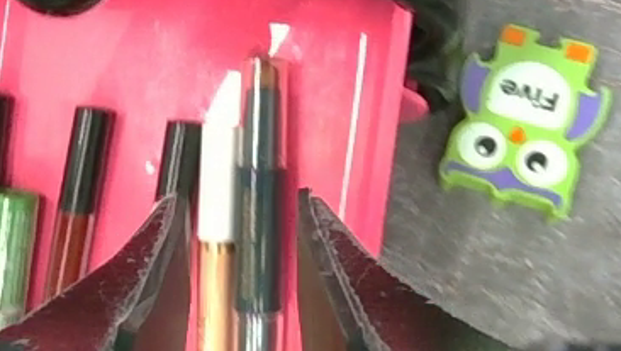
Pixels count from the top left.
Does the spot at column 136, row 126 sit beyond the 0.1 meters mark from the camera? yep
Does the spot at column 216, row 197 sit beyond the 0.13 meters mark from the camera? yep
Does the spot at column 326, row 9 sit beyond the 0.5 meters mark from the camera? nope
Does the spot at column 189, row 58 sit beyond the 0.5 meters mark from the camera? nope
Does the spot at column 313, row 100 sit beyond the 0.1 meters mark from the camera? yep
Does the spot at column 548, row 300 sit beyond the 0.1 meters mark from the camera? yep
